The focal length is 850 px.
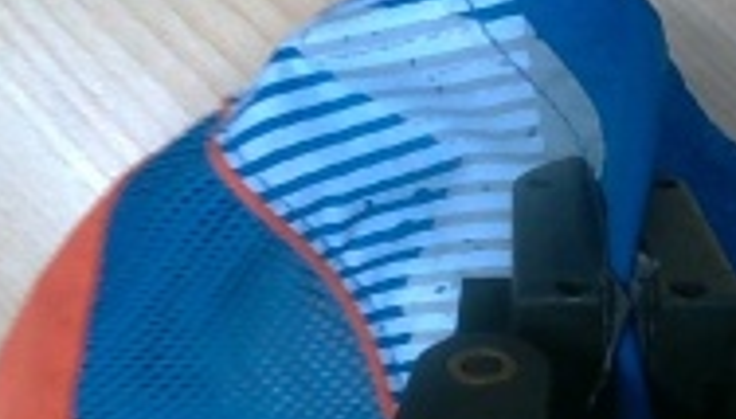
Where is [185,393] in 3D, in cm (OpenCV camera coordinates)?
(-2.6, 2.8, 13.4)

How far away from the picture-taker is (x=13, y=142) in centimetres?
17.7

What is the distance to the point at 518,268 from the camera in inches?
3.31

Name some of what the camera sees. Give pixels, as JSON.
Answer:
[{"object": "cap", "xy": [366, 213]}]

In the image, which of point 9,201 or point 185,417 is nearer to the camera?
point 185,417

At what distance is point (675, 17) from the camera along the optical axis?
0.15 metres

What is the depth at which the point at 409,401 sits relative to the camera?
0.224ft

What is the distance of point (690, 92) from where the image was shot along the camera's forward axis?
14.4 centimetres

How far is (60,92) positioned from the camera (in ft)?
0.57

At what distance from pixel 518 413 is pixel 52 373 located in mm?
101

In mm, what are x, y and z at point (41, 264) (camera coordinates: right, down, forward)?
(-61, 10, 174)

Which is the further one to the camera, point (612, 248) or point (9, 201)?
point (9, 201)

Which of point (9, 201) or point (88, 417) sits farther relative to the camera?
point (9, 201)

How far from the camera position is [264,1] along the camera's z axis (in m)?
0.17

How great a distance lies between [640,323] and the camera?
0.08 metres

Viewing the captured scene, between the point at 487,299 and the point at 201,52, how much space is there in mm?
100

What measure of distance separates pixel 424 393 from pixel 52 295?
9.6 cm

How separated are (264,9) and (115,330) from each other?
0.216ft
